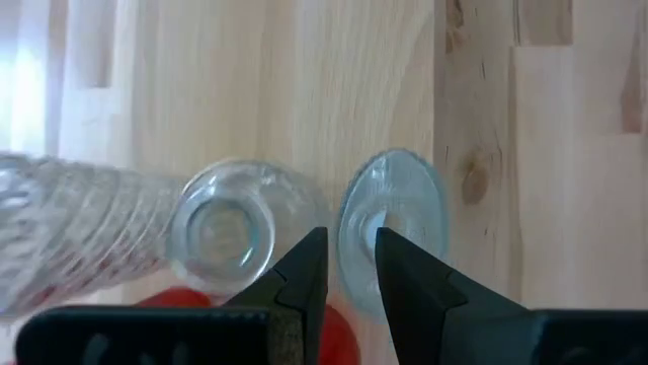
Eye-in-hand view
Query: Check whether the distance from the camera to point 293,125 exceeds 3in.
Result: yes
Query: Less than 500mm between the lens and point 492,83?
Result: yes
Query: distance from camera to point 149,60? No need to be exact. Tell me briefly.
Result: The distance between the lens and point 149,60 is 22cm.
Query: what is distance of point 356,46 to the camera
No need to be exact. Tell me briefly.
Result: The range from the camera to point 356,46 is 20cm.
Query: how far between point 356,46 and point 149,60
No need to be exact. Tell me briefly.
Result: As the crow flies, point 356,46 to point 149,60 is 14cm.
